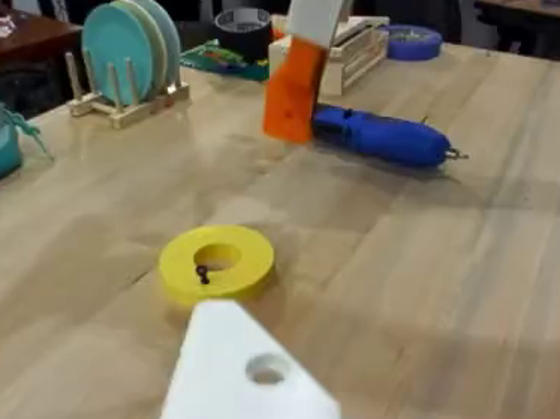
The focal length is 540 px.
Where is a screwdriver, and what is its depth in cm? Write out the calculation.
Pixel: (399, 141)
Edges: (385, 160), (394, 119)
Size in the image = sqrt((394 - 385)^2 + (160 - 119)^2) = 42 px
True size ≈ 4.4 cm
Distance from the camera = focal length * true size / size in the image = 540 * 4.4 / 42 = 56.6 cm
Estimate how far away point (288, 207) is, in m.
0.517
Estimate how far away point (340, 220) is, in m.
0.502
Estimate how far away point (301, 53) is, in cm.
38.5
